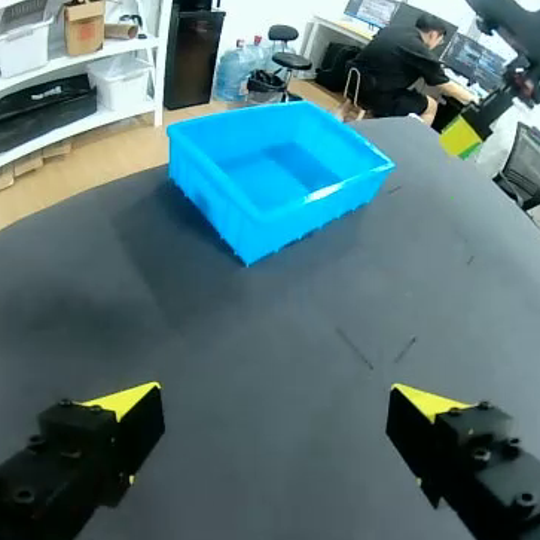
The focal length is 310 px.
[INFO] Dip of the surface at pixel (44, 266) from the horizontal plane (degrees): 0
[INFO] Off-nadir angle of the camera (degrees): 38
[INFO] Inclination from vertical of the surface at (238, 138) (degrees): 5
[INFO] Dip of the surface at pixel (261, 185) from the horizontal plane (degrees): 2
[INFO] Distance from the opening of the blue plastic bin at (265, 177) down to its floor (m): 0.068
